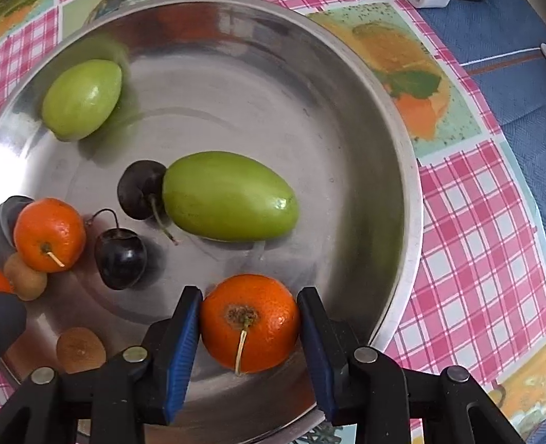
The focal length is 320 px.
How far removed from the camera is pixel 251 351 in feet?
0.33

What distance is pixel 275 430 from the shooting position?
0.10m

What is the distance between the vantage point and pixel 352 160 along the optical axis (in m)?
0.14

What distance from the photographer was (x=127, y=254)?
0.400 feet

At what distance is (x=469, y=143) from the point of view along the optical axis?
0.15 m

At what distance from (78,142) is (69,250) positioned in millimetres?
71

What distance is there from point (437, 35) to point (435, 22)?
1.5 cm

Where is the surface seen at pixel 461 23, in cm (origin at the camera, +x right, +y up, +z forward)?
(14.8, 14.7, 17.4)

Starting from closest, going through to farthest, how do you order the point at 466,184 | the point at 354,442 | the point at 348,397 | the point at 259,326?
1. the point at 348,397
2. the point at 259,326
3. the point at 354,442
4. the point at 466,184

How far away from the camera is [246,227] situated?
11.9 centimetres

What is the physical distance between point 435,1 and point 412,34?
43mm

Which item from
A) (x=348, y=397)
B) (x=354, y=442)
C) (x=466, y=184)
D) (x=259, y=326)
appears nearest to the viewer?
(x=348, y=397)

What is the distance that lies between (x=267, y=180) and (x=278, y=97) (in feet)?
0.20

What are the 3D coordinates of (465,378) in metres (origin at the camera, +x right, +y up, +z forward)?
(0.054, -0.043, 0.068)

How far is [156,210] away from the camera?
0.13 meters

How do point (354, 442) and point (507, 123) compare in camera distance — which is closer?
point (354, 442)

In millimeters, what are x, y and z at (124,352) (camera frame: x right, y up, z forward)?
(-40, -37, 75)

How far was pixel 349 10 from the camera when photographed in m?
0.17

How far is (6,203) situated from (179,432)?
5.80 inches

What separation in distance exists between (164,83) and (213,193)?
91mm

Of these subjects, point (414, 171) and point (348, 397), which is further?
point (414, 171)

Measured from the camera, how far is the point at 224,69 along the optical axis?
15.9 centimetres

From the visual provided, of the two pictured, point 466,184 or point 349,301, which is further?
point 466,184
